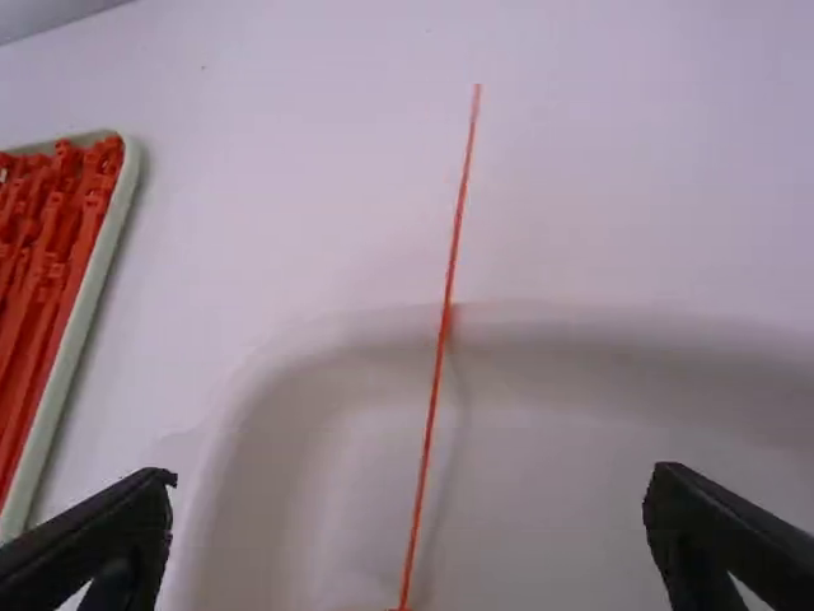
What is the fingertip distance to the pale cream-rimmed tray near <74, 326>?
Answer: 221 mm
